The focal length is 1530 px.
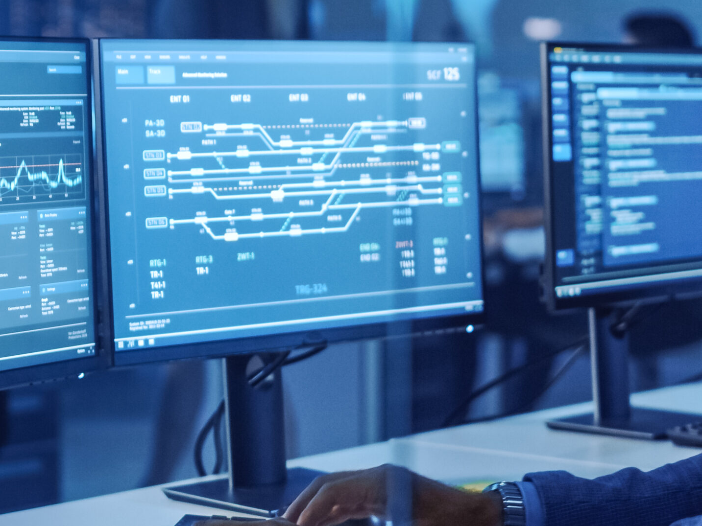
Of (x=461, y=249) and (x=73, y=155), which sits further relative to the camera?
(x=461, y=249)

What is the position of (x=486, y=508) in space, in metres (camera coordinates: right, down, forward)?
(0.12, 0.22, 1.40)

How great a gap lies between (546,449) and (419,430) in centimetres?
32

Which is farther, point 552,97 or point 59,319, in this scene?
point 552,97

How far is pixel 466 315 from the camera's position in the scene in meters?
1.90

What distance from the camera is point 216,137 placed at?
166 cm

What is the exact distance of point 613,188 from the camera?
2.05m

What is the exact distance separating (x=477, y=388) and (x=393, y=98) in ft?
2.77

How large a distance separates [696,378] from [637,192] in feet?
2.63

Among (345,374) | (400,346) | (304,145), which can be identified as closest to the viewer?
(400,346)

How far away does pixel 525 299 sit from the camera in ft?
14.4

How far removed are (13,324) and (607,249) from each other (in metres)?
0.88

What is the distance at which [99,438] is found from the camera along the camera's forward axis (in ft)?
17.2

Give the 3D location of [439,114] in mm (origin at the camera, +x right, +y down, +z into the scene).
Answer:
(109, -183, 1874)

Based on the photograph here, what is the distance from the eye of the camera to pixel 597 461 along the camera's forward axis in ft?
6.27

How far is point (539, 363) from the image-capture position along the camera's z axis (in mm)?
2471

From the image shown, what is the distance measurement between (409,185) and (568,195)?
0.90 feet

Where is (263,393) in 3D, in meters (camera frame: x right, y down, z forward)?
(-0.10, 0.15, 1.76)

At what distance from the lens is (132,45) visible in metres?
1.61

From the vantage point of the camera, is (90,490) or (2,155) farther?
(90,490)

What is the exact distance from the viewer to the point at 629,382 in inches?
86.5

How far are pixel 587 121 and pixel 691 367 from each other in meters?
2.41

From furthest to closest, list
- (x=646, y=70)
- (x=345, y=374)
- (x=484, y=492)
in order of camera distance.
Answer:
1. (x=345, y=374)
2. (x=646, y=70)
3. (x=484, y=492)
